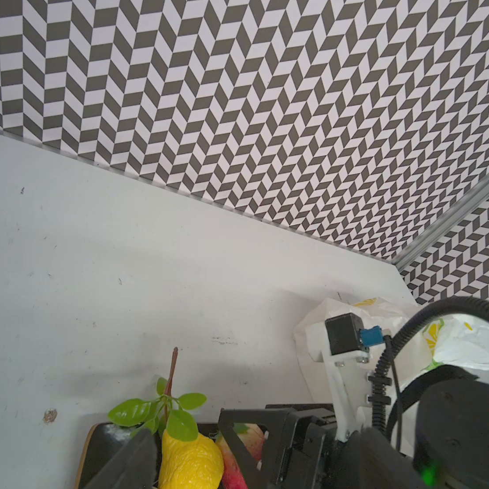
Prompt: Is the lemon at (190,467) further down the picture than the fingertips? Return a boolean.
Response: True

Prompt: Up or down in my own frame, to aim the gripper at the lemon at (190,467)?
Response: Down

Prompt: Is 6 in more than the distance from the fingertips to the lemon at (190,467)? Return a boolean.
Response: False

